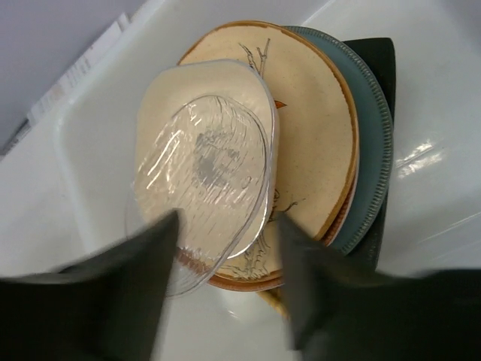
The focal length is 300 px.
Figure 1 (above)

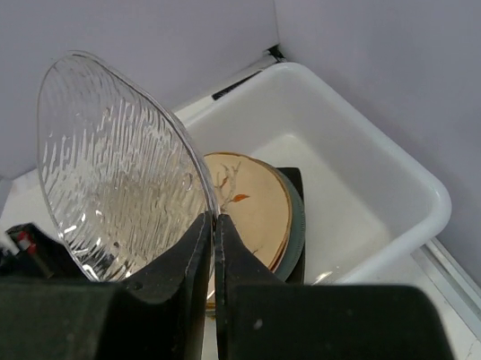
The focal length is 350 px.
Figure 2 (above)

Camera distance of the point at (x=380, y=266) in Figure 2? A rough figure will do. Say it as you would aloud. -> Thirty-five centimetres.
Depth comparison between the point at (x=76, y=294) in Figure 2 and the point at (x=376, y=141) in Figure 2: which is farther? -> The point at (x=376, y=141) in Figure 2.
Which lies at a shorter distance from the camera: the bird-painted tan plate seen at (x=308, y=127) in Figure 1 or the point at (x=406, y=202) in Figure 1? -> The bird-painted tan plate seen at (x=308, y=127) in Figure 1.
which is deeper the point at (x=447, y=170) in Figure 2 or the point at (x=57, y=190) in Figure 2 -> The point at (x=447, y=170) in Figure 2.
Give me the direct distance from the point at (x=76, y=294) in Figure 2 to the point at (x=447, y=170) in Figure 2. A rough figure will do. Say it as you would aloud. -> Forty-seven centimetres.
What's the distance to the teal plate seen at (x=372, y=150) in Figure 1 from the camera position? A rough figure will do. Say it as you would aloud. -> Nineteen centimetres.
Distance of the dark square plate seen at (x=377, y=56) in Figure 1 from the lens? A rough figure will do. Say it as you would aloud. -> Twenty centimetres.
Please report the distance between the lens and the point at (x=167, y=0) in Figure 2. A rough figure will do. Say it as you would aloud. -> Fifty-five centimetres.
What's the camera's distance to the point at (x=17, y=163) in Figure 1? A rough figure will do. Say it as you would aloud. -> Sixty centimetres.
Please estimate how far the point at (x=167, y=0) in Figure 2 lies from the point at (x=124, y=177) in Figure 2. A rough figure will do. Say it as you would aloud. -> Forty-six centimetres.
